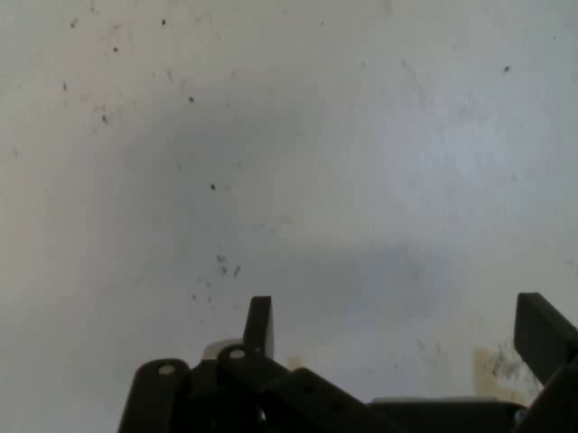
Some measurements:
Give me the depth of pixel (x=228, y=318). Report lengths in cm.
31.1 centimetres.
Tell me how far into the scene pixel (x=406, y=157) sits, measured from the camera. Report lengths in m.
0.296 metres.
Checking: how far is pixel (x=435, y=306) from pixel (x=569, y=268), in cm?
6.7 centimetres.
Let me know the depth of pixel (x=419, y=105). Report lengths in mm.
298 millimetres.
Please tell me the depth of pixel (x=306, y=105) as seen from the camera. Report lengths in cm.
31.4 centimetres.
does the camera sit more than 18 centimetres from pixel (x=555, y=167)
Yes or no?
Yes.
